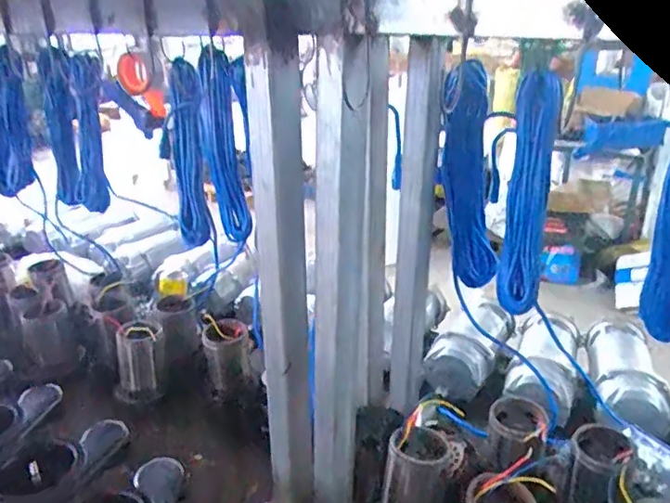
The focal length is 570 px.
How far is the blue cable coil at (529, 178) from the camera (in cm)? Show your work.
Endpoints: (542, 69), (515, 315)
True span ~ 36.4 cm
Apparent span = sqrt((542 - 515)**2 + (315 - 69)**2) = 247 px
Depth = focal length * true span / apparent span = 570 * 36.4 / 247 = 84.0 cm
